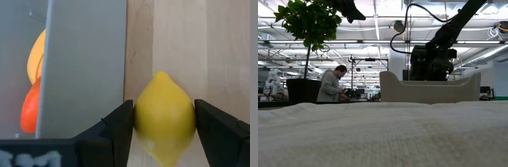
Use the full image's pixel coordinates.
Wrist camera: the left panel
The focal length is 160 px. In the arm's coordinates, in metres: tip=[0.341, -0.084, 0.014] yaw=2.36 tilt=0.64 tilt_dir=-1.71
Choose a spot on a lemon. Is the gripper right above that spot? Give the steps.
Lemon: pixel (164, 115)
Spot straight below the gripper: (164, 106)
Offset right in the image ≈ 0.007 m
Offset up in the image ≈ -0.004 m
Image right, in the arm's axes = (cos(yaw), sin(yaw)) = (cos(2.36), sin(2.36)) = (-0.710, 0.704)
Image up, in the arm's axes = (-sin(yaw), cos(yaw)) = (-0.704, -0.710)
Move = offset right × image right + offset up × image up = 0.007 × (-0.710, 0.704) + (-0.004) × (-0.704, -0.710) = (-0.002, 0.008) m
New position = tip + move = (0.341, -0.084) + (-0.002, 0.008) = (0.339, -0.076) m
Distance to move = √((-0.002)² + 0.008²) = 0.008 m
Lined up (within 0.02 m)? 0.008 < 0.02, so yes
